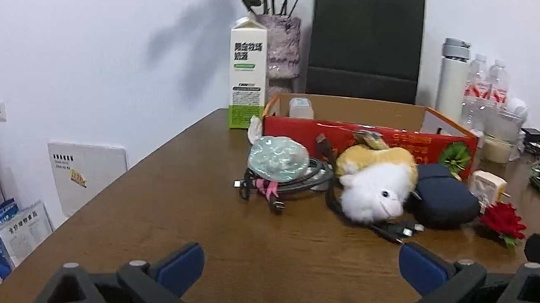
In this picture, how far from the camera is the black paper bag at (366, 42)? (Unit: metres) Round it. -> 0.62 metres
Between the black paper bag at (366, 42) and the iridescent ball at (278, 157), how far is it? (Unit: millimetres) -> 440 millimetres
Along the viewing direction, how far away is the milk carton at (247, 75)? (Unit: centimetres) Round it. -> 55 centimetres
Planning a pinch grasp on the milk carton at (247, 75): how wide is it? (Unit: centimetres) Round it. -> 7 centimetres
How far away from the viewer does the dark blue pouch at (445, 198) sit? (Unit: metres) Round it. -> 0.30 metres
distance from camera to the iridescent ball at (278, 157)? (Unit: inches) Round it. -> 12 inches
